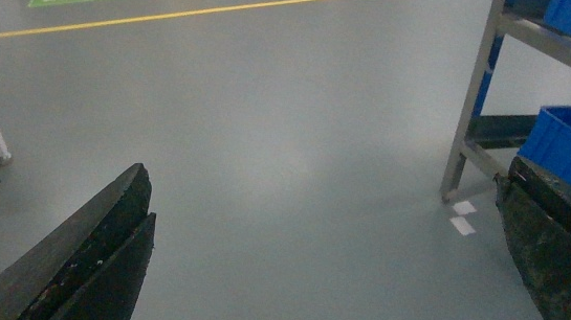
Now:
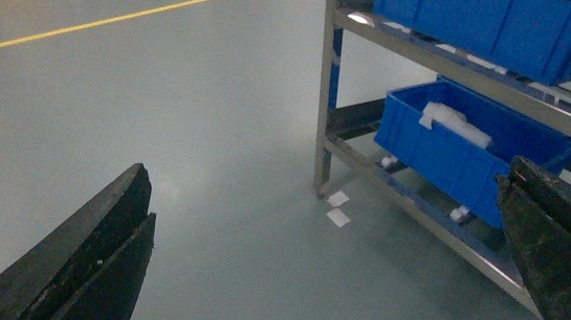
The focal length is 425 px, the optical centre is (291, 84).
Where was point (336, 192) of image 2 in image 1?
[463, 201]
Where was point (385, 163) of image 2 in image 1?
hidden
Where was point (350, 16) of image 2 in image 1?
[517, 22]
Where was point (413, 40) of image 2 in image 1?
out of view
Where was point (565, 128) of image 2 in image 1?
out of view
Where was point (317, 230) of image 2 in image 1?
[439, 233]
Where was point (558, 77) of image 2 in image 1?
out of view
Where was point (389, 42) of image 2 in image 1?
[559, 53]
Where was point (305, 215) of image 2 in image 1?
[427, 216]
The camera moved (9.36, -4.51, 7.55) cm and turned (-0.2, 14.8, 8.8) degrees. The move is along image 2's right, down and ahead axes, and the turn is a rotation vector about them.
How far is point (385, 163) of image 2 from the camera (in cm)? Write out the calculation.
Match in image 1: hidden, so can't triangulate
Depth ≈ 120.5 cm
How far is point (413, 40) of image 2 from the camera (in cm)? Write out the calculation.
Match in image 1: out of view, so can't triangulate
Depth ≈ 92.6 cm
